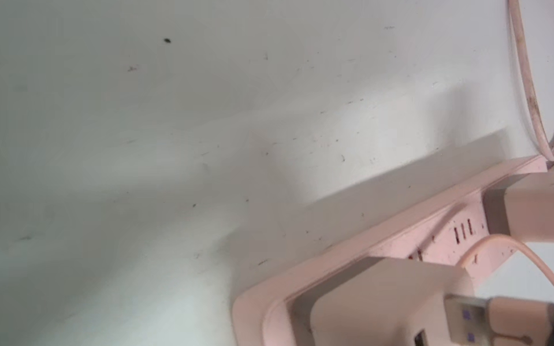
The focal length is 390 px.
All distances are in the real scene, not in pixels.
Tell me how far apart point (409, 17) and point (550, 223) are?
0.13 m

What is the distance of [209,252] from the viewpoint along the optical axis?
147 mm

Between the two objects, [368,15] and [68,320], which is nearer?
[68,320]

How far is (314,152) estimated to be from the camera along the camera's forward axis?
17.3cm

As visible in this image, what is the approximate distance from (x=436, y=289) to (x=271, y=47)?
11.0cm

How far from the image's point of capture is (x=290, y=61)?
0.555 ft

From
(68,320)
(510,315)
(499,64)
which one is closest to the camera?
(510,315)

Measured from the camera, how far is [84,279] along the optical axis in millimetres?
128

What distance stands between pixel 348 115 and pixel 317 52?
3.1 centimetres

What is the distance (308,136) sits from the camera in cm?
17.2

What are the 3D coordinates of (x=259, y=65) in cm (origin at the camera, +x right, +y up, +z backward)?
(-0.6, 4.1, -16.1)

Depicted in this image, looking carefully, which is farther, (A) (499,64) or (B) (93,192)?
(A) (499,64)

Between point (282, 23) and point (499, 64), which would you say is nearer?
point (282, 23)

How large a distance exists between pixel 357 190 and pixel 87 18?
0.12m

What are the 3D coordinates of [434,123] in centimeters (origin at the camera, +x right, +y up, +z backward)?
(9.4, 2.8, -21.9)

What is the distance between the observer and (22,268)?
121 mm

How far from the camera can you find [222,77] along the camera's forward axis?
0.501 feet

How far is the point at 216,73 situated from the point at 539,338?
5.11 inches

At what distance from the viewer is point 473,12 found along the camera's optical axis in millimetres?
251

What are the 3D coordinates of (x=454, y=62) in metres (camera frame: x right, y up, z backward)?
(0.116, 0.068, -0.234)

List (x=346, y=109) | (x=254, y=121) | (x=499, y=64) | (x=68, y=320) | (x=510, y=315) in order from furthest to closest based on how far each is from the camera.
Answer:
1. (x=499, y=64)
2. (x=346, y=109)
3. (x=254, y=121)
4. (x=68, y=320)
5. (x=510, y=315)

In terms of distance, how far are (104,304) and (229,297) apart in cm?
3.9

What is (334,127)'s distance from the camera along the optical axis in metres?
0.18
